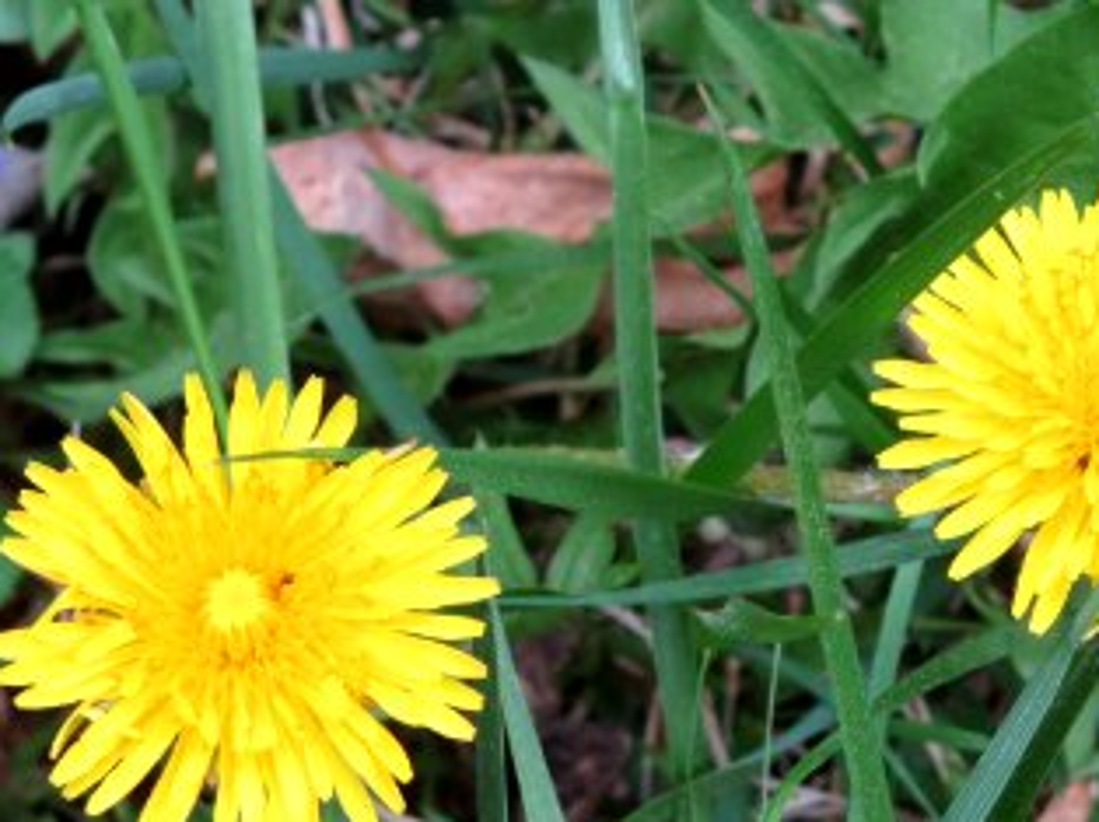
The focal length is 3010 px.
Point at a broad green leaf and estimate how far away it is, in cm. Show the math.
Pixel: (666, 162)
Opposite edges: (526, 68), (722, 201)
Size in the image = √((722 - 526)² + (201 - 68)²) = 237 px
Real size ≈ 2.1 cm
Distance = focal length · real size / size in the image = 3010 · 2.1 / 237 = 26.7 cm
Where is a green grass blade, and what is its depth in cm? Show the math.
Pixel: (747, 575)
Opposite edges: (505, 606), (943, 547)
Size in the image = √((943 - 505)² + (606 - 547)²) = 442 px
Real size ≈ 3.5 cm
Distance = focal length · real size / size in the image = 3010 · 3.5 / 442 = 23.8 cm
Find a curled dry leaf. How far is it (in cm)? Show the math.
Pixel: (484, 211)
Opposite edges: (278, 169), (785, 260)
Size in the image = √((785 - 278)² + (260 - 169)²) = 515 px
Real size ≈ 5.0 cm
Distance = focal length · real size / size in the image = 3010 · 5.0 / 515 = 29.2 cm
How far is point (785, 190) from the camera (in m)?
0.292
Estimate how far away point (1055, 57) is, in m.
0.239
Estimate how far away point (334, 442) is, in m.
0.223
